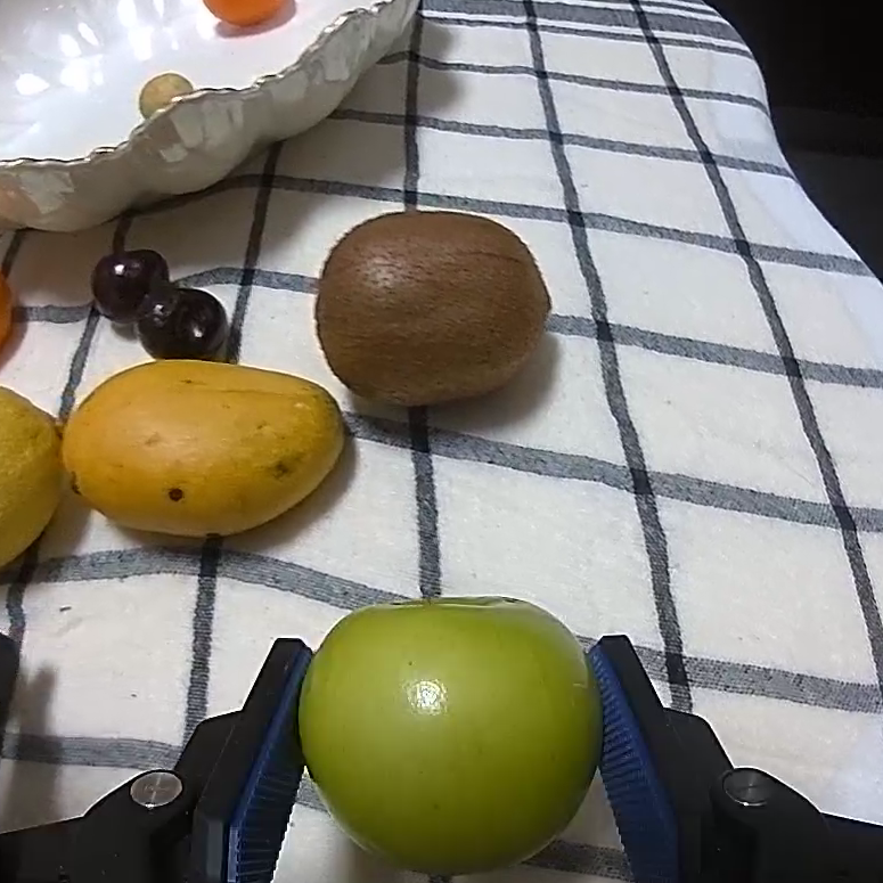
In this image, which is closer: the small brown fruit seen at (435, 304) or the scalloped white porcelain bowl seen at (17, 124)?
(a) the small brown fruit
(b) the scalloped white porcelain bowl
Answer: (a)
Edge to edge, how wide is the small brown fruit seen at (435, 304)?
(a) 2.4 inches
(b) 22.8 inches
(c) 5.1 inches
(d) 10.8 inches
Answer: (a)
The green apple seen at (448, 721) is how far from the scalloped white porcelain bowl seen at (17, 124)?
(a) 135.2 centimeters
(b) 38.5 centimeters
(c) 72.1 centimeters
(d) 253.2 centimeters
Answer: (b)
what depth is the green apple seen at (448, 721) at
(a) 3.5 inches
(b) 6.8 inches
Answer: (a)
